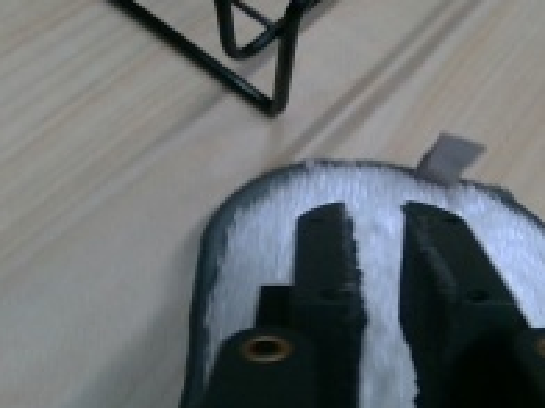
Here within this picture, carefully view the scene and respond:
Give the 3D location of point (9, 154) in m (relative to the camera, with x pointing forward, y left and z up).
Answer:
(0.160, 0.066, 0.013)

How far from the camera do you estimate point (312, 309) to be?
0.077 metres

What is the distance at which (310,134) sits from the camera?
0.561ft

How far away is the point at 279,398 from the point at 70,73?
139 millimetres

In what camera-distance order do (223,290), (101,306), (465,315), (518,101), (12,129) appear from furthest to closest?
(518,101) > (12,129) > (101,306) > (223,290) > (465,315)

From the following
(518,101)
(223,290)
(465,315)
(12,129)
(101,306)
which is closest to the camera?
(465,315)

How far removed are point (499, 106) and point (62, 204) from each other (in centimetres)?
12.9

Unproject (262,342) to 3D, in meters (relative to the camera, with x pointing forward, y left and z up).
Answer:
(0.071, 0.001, -0.016)

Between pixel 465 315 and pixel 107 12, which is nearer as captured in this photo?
pixel 465 315

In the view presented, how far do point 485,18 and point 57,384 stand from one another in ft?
0.563

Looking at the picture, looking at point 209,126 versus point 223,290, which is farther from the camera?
point 209,126

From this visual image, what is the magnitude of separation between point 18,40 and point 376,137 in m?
0.106

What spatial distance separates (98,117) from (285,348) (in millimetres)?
116

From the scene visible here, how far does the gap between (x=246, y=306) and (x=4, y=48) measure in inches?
4.45

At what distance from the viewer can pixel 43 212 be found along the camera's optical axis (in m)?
0.153

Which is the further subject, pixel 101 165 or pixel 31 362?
pixel 101 165

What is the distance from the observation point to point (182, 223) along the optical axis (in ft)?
0.505

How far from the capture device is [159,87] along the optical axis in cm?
17.5

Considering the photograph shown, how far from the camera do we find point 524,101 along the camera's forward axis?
0.606 ft

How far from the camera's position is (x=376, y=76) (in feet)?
0.604

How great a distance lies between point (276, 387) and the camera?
0.206ft

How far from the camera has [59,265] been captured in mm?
146

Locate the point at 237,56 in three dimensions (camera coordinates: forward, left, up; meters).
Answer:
(0.135, 0.007, 0.032)
